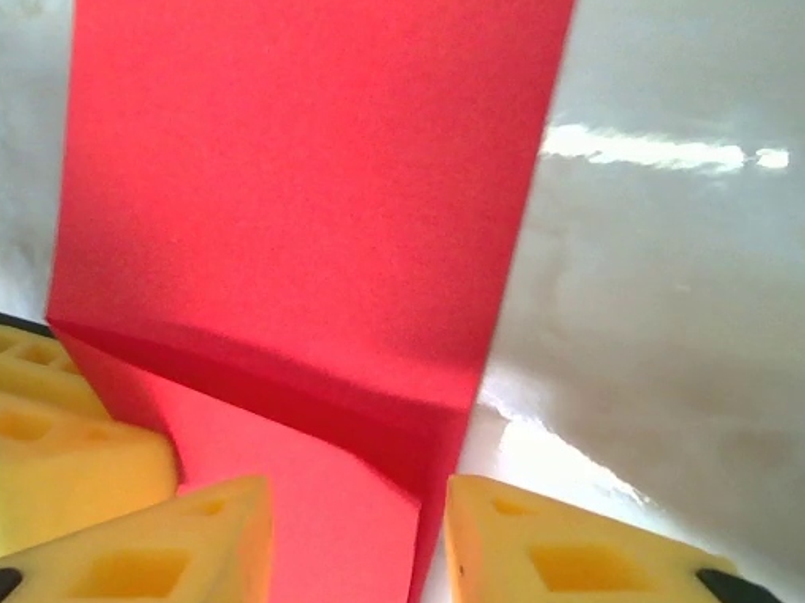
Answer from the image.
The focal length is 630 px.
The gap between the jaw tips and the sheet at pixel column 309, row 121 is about 68mm.
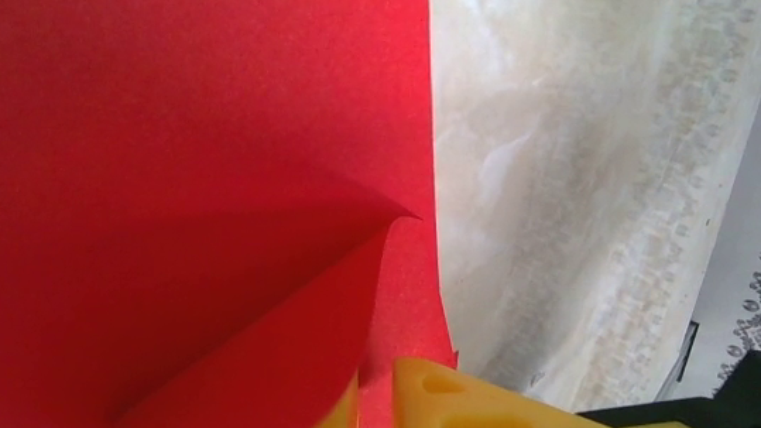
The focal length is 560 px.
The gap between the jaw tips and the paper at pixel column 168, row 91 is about 61mm.
